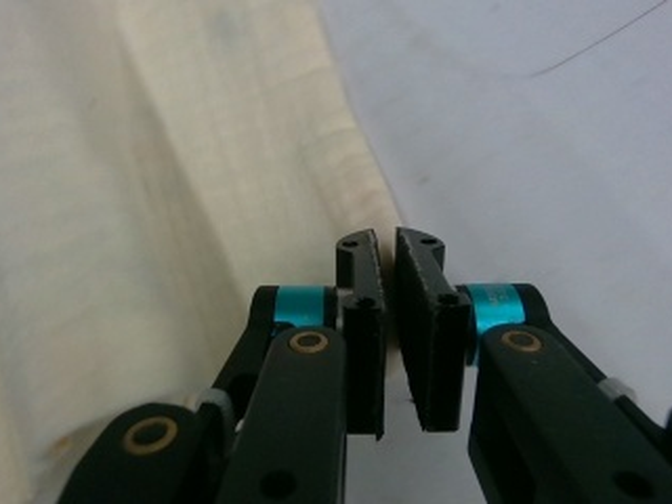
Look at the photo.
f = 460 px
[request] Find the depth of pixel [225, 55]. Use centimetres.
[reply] 13.7 centimetres, roughly.
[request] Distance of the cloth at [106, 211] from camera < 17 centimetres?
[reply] Yep
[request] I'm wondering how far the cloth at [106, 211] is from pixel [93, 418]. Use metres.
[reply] The distance is about 0.051 metres.
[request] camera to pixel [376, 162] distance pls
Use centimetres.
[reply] It's roughly 12.8 centimetres from the lens.
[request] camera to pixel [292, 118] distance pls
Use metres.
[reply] About 0.124 metres.
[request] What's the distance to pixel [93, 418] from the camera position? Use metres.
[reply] Roughly 0.098 metres from the viewpoint.
